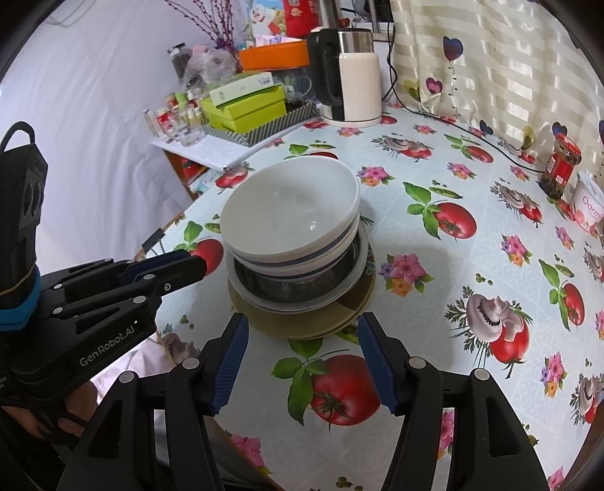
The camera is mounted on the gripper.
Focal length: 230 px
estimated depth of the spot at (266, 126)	46.6 centimeters
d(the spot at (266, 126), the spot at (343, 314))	45.6 centimeters
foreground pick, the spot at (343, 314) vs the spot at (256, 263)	the spot at (256, 263)
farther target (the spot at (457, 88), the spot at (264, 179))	the spot at (457, 88)
